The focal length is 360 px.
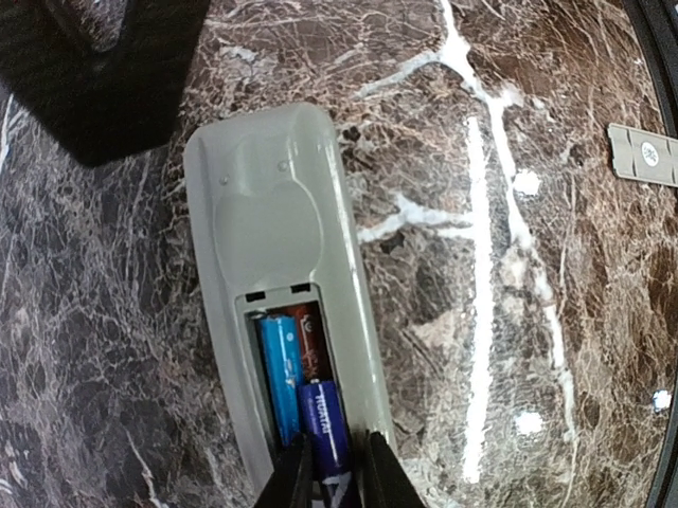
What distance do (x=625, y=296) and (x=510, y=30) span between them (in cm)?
12.0

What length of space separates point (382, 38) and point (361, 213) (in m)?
0.07

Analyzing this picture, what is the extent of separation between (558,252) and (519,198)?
0.03 meters

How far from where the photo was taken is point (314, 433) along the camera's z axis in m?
0.09

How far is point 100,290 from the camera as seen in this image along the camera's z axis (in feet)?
0.40

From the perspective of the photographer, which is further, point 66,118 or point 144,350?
point 144,350

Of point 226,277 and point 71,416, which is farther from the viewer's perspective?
point 71,416

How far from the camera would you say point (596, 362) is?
112 mm

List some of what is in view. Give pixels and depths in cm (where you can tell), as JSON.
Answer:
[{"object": "plate", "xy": [644, 155]}, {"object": "dark blue battery", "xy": [322, 422], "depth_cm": 8.9}]

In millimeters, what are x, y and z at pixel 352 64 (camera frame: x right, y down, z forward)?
(8, -71, 122)

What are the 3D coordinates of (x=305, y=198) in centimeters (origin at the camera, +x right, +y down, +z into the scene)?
(-0.7, -1.6, 10.0)

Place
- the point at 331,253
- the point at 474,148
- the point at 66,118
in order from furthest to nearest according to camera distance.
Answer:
1. the point at 474,148
2. the point at 331,253
3. the point at 66,118

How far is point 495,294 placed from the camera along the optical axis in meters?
0.12

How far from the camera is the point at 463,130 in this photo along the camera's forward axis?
11.9 centimetres

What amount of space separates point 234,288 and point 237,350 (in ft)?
0.06

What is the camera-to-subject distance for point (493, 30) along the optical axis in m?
0.12

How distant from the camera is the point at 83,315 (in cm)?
12.1

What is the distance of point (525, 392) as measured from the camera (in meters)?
0.11
